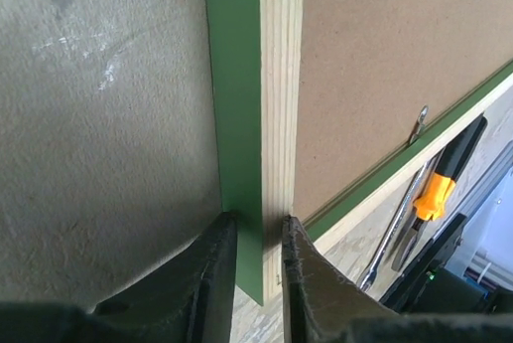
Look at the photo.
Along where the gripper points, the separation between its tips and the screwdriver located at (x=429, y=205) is 10.3 cm.
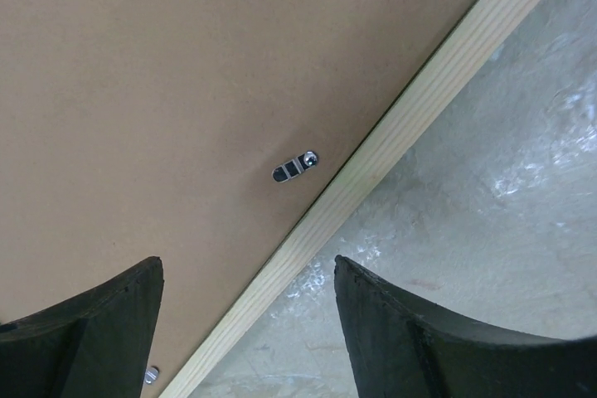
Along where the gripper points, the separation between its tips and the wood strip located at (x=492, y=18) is 5.7 cm.
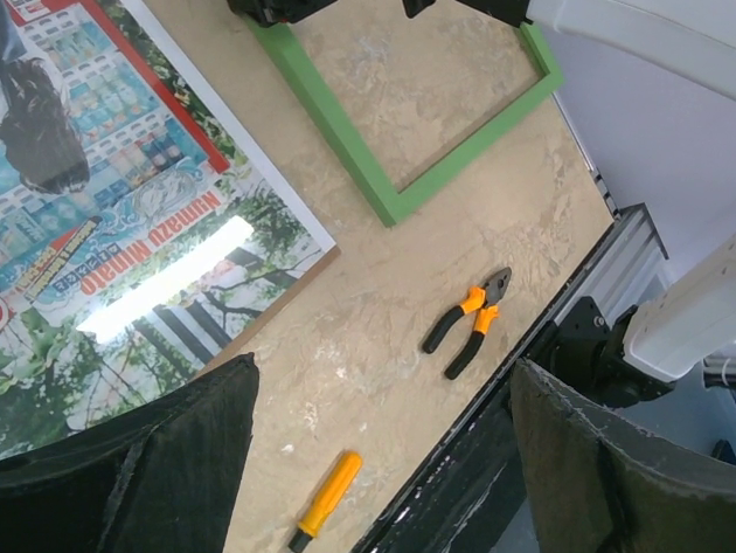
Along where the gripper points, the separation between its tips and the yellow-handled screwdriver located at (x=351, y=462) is 9.1 cm.
